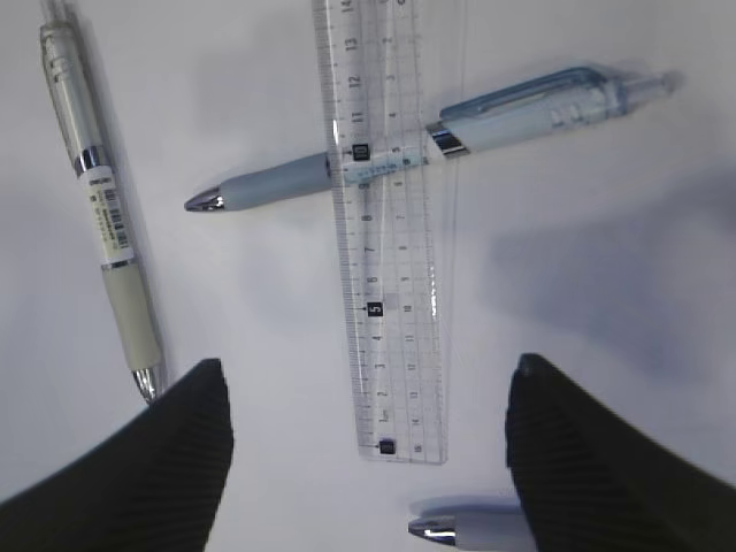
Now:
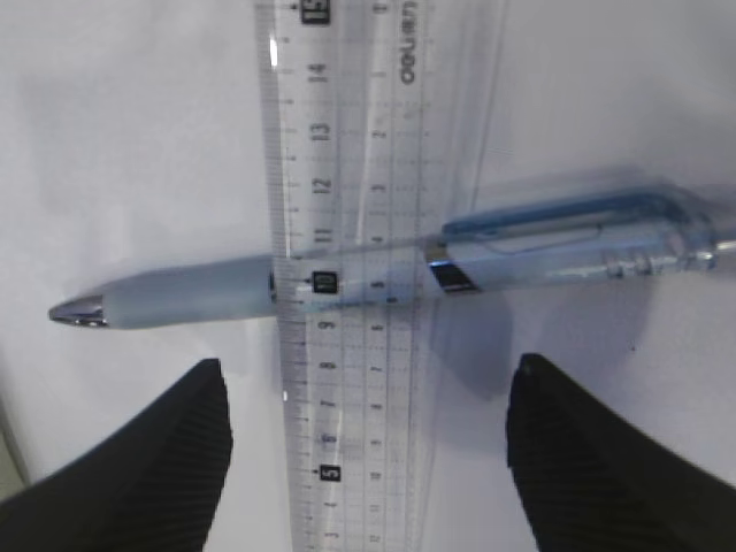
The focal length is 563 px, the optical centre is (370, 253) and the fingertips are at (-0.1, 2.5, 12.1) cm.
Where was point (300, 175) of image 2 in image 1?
[341, 76]
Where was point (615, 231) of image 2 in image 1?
[556, 95]
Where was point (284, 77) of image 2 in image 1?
[327, 12]
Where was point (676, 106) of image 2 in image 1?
out of view
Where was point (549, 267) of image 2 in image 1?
[513, 126]
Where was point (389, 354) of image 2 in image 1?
[408, 203]
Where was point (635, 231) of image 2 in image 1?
[569, 93]
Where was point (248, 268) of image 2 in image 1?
[313, 159]
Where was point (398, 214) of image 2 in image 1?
[404, 95]
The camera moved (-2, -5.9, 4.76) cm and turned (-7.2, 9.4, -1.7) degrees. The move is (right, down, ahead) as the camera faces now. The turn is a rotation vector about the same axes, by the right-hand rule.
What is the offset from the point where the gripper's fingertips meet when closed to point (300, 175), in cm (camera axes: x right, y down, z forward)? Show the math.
Same point in image 1: (341, 76)
Lens distortion: small
With the camera's turn undone = (341, 76) rotated by (7.2, -9.4, 1.7) degrees = (250, -13)
Disparity in y = -13 − 175 = -188 px
Pixels from centre = -13 − 253 = -266 px
Depth = (focal length × move down − pixels from centre × move ahead) ÷ disparity = (563 × (-5.9) − (-266) × 4.76) ÷ (-188) = (-3321.7 − (-1266.16)) ÷ (-188) = -2055.54 ÷ (-188) = 10.9 cm
Right of the camera = (x − centre x) × depth ÷ focal length = (300 − 370) × 10.9 ÷ 563 = -1.4 cm
Down from the camera = (y − centre y) × depth ÷ focal length = (175 − 253) × 10.9 ÷ 563 = -1.5 cm
Offset = (right, down, depth) − fingertips = (-1.4, -1.5, 10.9) − (-0.1, 2.5, 12.1) = (-1.3, -4.0, -1.2) cm
Between the fingers? no
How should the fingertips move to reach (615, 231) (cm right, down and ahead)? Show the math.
Same point in image 1: (556, 95)
Lens distortion: small
With the camera's turn undone = (556, 95) rotated by (7.2, -9.4, 1.7) degrees = (469, 28)
Disparity in y = 28 − 231 = -203 px
Pixels from centre = 28 − 253 = -225 px
Depth = (focal length × move down − pixels from centre × move ahead) ÷ disparity = (563 × (-5.9) − (-225) × 4.76) ÷ (-203) = (-3321.7 − (-1071)) ÷ (-203) = -2250.7 ÷ (-203) = 11.1 cm
Right of the camera = (x − centre x) × depth ÷ focal length = (615 − 370) × 11.1 ÷ 563 = 4.8 cm
Down from the camera = (y − centre y) × depth ÷ focal length = (231 − 253) × 11.1 ÷ 563 = -0.4 cm
Offset = (right, down, depth) − fingertips = (4.8, -0.4, 11.1) − (-0.1, 2.5, 12.1) = (4.9, -2.9, -1.0) cm
Between the fingers? no
